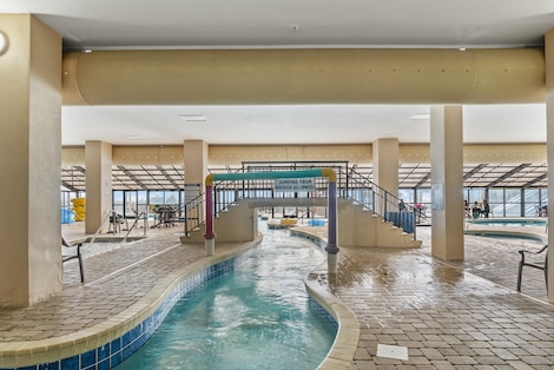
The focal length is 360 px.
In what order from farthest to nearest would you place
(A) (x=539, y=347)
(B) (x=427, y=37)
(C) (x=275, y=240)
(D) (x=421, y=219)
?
(D) (x=421, y=219) → (C) (x=275, y=240) → (B) (x=427, y=37) → (A) (x=539, y=347)

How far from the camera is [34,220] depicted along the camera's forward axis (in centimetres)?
377

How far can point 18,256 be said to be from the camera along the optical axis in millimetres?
3676

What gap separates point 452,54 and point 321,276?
3.39 m

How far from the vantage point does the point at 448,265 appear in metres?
6.00

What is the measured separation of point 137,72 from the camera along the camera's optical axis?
428 cm

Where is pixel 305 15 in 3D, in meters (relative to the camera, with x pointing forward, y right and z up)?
(3.62, 0.29, 1.70)

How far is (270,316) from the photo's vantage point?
4.41 m

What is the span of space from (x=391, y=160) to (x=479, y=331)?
29.1 ft

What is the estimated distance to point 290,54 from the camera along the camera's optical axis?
4.29m

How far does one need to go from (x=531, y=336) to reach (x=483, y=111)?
19.8 ft

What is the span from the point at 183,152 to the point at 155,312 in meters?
9.64

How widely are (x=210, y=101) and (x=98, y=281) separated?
2806 millimetres

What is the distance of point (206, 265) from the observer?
637cm

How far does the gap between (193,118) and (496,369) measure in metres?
7.59

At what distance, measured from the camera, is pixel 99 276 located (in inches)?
201

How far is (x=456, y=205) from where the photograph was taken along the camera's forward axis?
21.1 feet

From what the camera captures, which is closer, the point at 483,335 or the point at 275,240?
the point at 483,335

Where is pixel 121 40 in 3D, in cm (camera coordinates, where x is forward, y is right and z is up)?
(422, -180, 168)

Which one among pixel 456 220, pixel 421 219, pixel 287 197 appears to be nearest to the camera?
pixel 456 220

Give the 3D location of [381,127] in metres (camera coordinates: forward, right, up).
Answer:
(9.53, 2.80, 1.53)

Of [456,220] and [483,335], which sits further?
[456,220]

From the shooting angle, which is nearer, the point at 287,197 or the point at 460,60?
the point at 460,60
